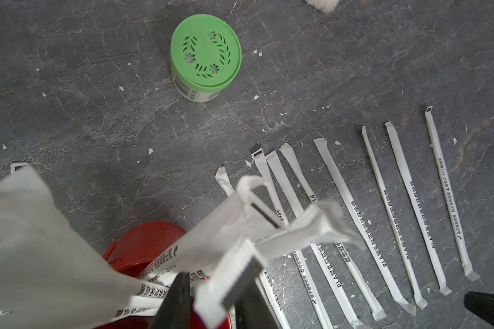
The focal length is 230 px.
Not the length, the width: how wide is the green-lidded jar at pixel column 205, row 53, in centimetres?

6.7

